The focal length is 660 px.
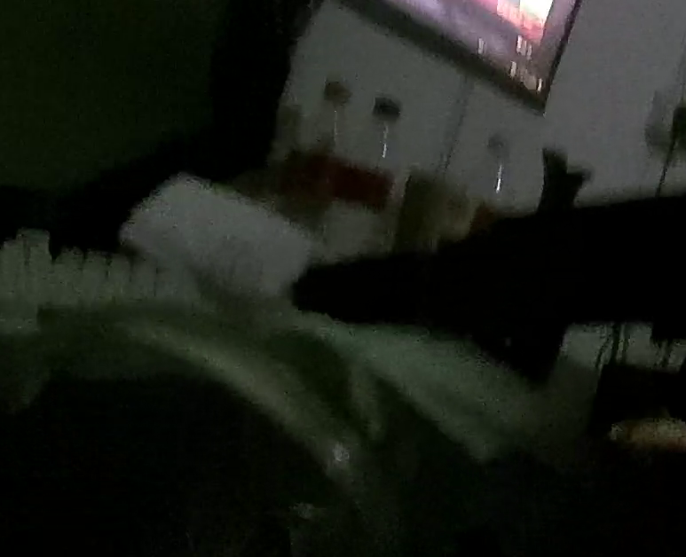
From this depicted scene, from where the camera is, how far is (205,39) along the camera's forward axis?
523 mm

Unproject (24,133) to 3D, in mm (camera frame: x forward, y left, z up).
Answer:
(476, 250, 120)

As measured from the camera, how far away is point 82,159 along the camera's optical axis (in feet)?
1.647

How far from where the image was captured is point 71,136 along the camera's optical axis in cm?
49.4

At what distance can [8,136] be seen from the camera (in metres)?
0.471

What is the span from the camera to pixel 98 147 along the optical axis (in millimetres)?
506

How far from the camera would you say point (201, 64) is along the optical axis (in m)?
0.529

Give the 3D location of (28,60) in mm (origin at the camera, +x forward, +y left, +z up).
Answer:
(463, 245, 177)

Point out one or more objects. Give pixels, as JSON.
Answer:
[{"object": "blurred rounded transparent container", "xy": [277, 382]}, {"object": "white tissue", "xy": [215, 233]}]

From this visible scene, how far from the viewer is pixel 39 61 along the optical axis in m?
0.467

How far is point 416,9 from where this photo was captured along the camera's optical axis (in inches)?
18.38
